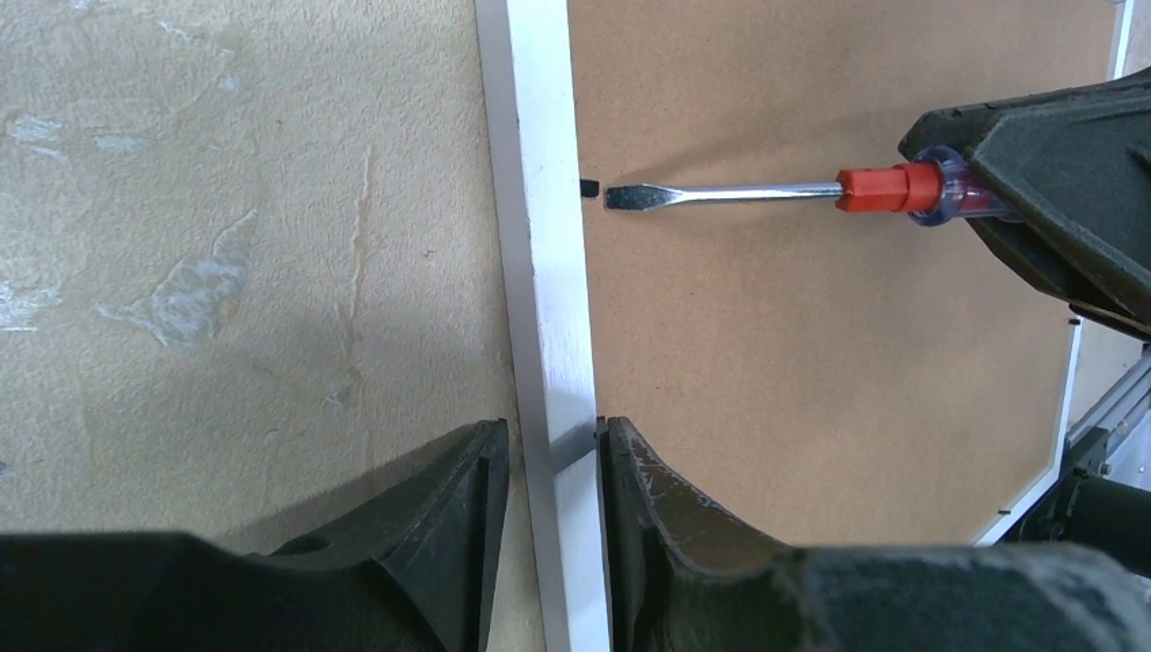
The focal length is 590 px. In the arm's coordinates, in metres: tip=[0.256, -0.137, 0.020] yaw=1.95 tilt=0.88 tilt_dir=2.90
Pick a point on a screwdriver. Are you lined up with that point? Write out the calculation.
Screwdriver: at (929, 189)
Where the gripper would land, going straight down: (548, 427)
Gap right in the image ≈ 0.077 m
Gap up in the image ≈ 0.062 m
Image right, in the arm's axes = (cos(yaw), sin(yaw)) = (cos(1.95), sin(1.95)) = (-0.370, 0.929)
Image up, in the arm's axes = (-sin(yaw), cos(yaw)) = (-0.929, -0.370)
Move = gap right × image right + gap up × image up = 0.077 × (-0.370, 0.929) + 0.062 × (-0.929, -0.370) = (-0.086, 0.049) m
Goal = tip + move = (0.256, -0.137) + (-0.086, 0.049) = (0.170, -0.088) m
Length of the move = √((-0.086)² + 0.049²) = 0.099 m
Lined up (within 0.02 m)? 0.099 ≥ 0.02, so no
